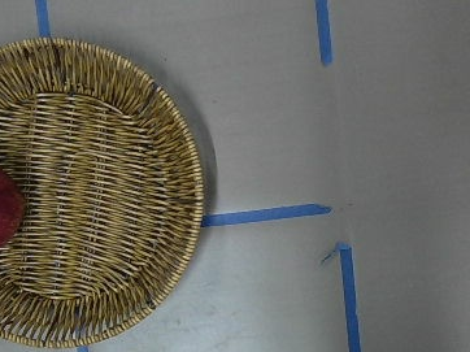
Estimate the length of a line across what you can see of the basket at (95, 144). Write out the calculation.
Actual size ≈ 25.0 cm
Edges: (52, 39), (52, 347)
Size in pixels = 347 - 39 = 308 px
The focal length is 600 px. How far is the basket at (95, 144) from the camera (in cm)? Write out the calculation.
Depth = focal length · actual size / size in pixels = 600 · 25.0 / 308 = 48.7 cm
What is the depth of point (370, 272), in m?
0.514
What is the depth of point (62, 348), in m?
0.494
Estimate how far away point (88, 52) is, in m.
0.486
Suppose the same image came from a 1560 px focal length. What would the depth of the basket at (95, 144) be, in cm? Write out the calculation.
Depth = focal length · actual size / size in pixels = 1560 · 25.0 / 308 = 126.6 cm
